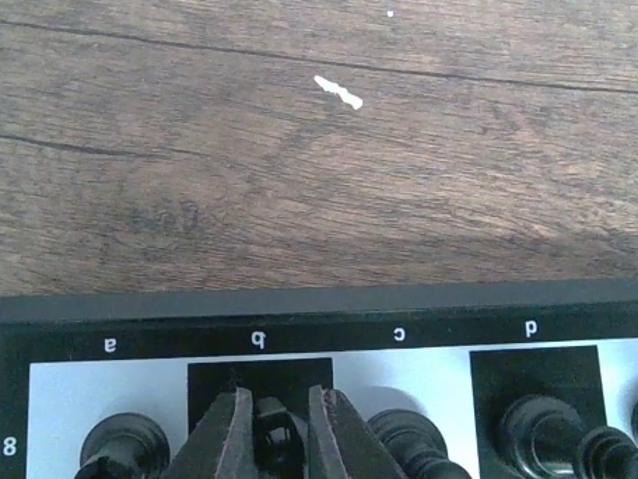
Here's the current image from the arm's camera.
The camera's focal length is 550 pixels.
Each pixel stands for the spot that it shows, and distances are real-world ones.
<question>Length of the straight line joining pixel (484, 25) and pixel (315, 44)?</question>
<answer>About 5 cm apart.</answer>
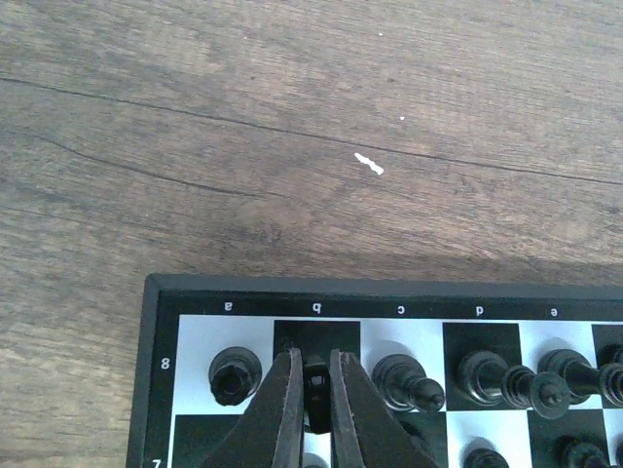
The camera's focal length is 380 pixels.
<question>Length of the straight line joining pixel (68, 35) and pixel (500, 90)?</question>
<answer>About 20 cm apart.</answer>
